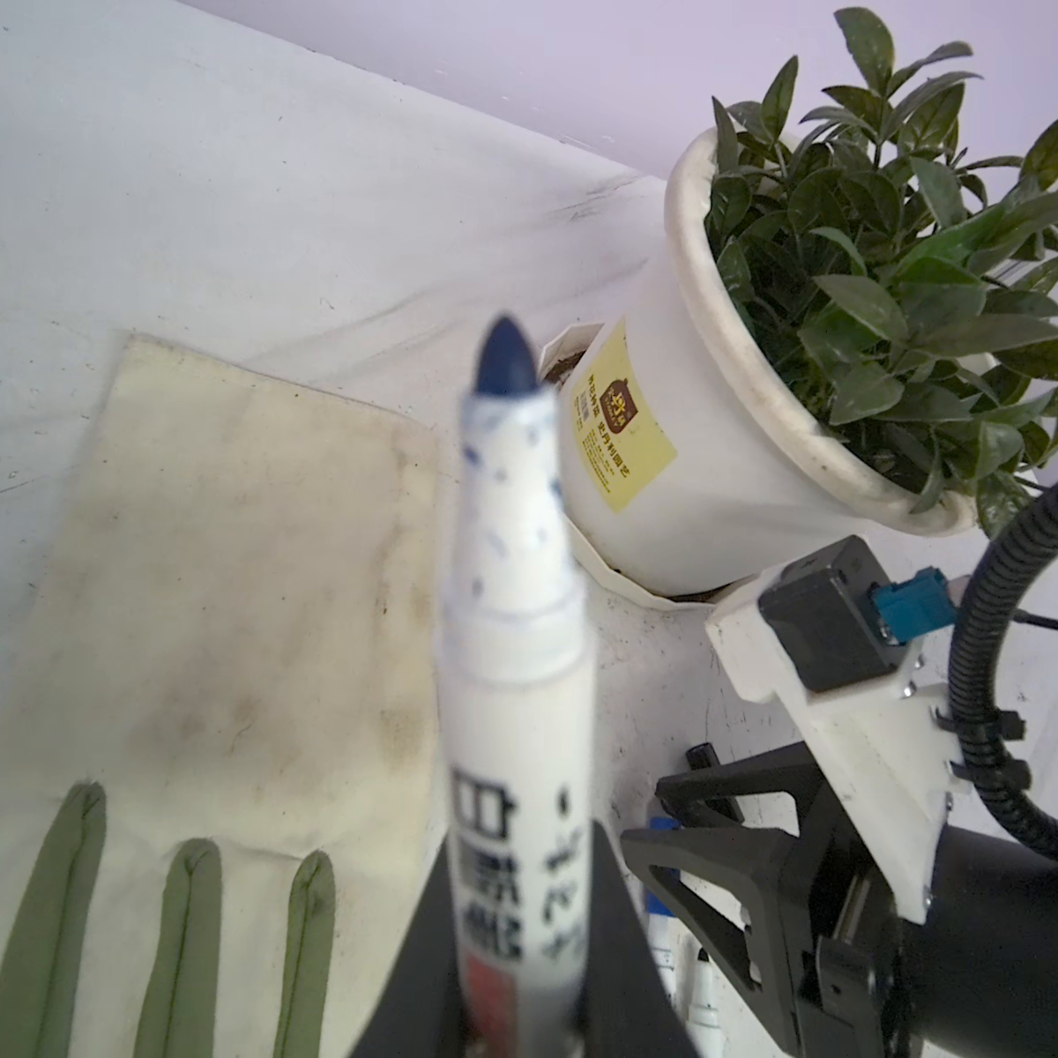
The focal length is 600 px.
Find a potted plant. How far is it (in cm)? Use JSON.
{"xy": [840, 365], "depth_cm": 16.2}
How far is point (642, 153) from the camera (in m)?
0.47
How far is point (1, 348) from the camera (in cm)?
21.8
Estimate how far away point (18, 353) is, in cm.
22.1
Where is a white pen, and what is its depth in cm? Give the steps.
Position in the image: (505, 817)
Endpoints: (438, 687), (593, 687)
Size in the image = 593 - 438 = 155 px
Actual size: about 1.3 cm
Depth = focal length * actual size / size in the image = 600 * 1.3 / 155 = 5.0 cm
